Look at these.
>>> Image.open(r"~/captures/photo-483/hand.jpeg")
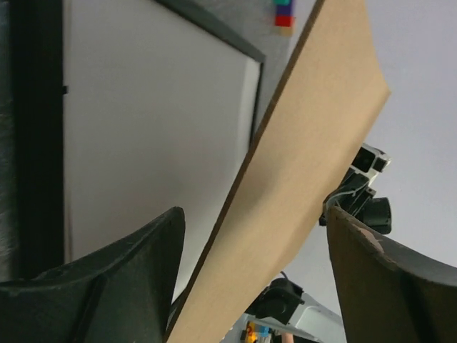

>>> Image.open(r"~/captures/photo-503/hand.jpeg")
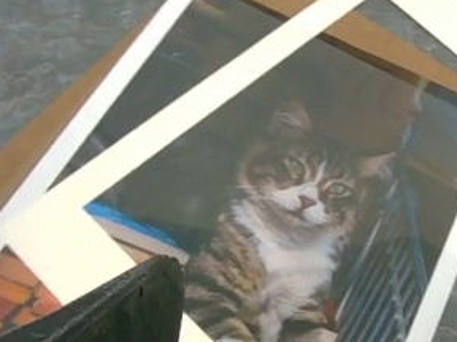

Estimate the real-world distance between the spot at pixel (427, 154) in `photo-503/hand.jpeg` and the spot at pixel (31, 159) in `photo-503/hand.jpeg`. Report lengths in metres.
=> approx. 0.284 m
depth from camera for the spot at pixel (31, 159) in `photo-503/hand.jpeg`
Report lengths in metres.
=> approx. 0.517 m
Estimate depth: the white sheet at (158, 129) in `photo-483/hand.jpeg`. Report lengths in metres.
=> approx. 0.285 m
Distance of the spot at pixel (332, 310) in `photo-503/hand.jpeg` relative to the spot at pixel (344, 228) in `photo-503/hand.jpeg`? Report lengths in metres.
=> approx. 0.061 m
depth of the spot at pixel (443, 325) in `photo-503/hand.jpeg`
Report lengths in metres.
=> approx. 0.449 m
